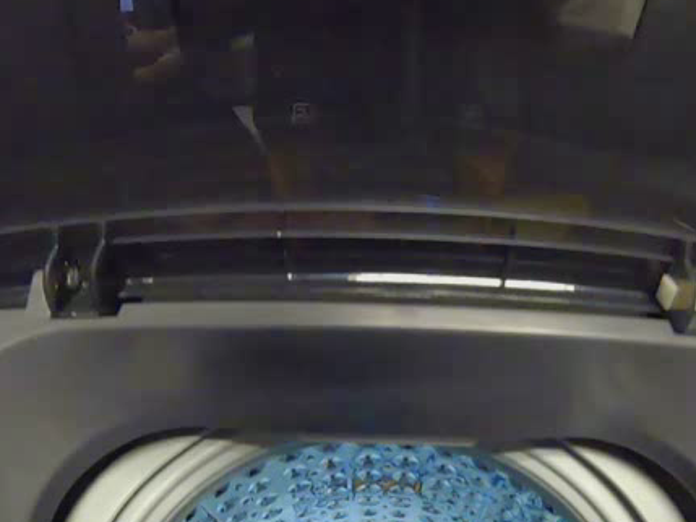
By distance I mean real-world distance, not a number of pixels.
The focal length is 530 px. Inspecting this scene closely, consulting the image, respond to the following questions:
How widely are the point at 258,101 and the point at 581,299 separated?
137 mm

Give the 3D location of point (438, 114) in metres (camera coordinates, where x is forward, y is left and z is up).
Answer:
(0.158, -0.026, 0.053)

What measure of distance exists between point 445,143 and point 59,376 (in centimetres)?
16.6

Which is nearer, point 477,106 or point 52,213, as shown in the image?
point 477,106

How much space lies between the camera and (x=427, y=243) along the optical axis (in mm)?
184

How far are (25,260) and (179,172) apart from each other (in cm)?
8.3

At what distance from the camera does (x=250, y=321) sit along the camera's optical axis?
0.554 feet

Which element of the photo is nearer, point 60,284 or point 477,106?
point 477,106

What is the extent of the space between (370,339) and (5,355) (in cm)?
13.4

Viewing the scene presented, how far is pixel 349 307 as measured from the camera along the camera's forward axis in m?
0.17

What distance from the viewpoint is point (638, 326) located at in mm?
164

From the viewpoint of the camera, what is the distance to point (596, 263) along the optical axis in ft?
0.60

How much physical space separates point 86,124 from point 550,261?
0.557ft

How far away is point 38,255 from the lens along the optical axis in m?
0.19

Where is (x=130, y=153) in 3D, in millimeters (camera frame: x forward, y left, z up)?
(167, 72, 46)

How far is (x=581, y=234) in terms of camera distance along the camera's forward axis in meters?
0.18

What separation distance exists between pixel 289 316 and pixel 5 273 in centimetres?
13.1

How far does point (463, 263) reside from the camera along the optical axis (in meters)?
0.19

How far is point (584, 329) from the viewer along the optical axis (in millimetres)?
162

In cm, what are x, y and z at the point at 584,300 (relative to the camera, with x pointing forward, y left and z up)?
(18.4, -8.7, -1.3)
